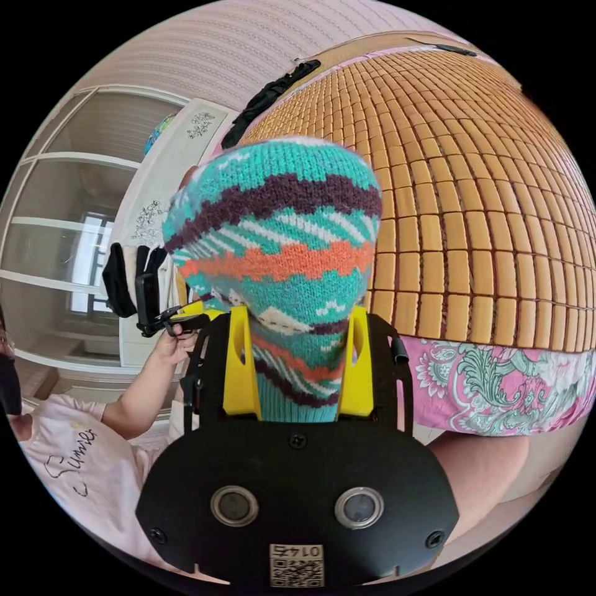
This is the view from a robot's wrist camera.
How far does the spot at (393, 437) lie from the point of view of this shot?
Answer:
I'd estimate 4.2 centimeters.
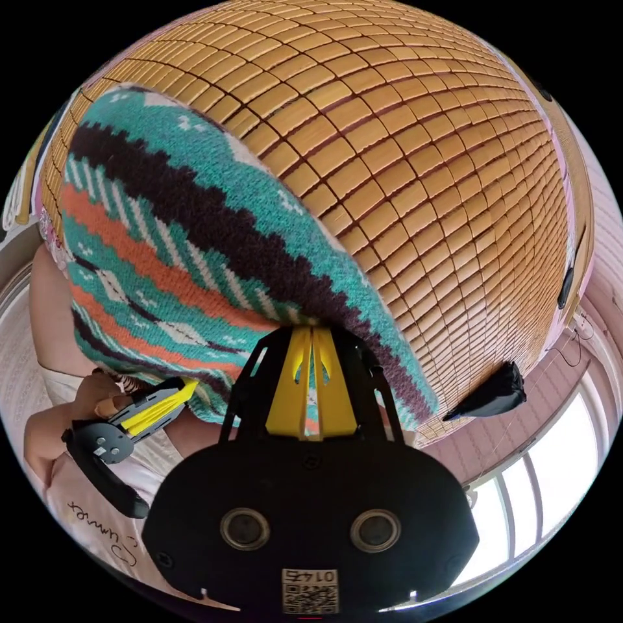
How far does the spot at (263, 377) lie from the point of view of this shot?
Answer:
I'd estimate 7.8 centimeters.
